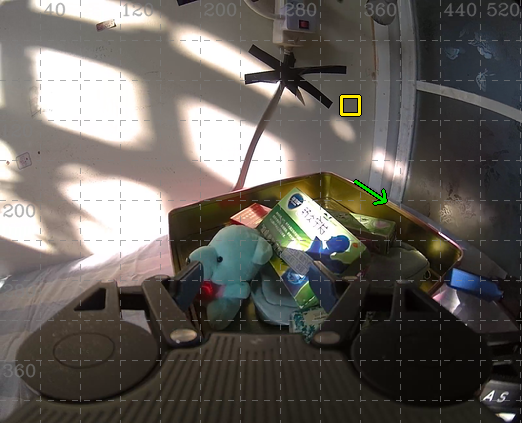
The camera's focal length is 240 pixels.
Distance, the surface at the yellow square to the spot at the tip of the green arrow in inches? 10.4
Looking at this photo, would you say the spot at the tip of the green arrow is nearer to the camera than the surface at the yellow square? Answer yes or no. Yes
